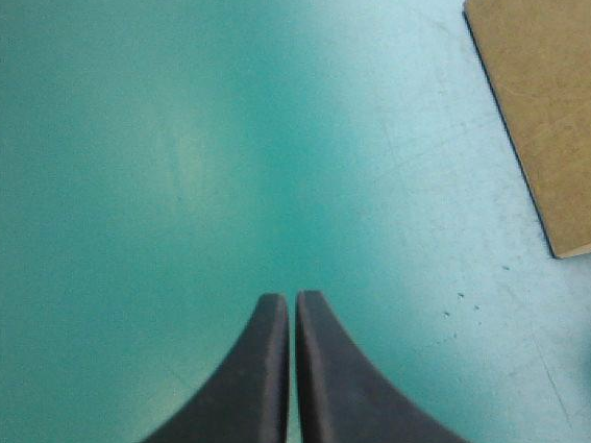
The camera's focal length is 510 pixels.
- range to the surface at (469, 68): 338 mm.
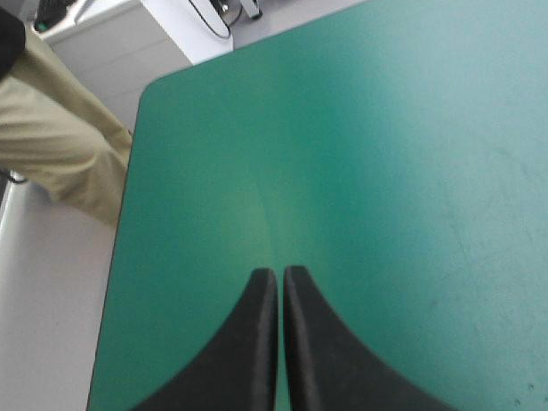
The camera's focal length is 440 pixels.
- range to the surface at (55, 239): 1728 mm.
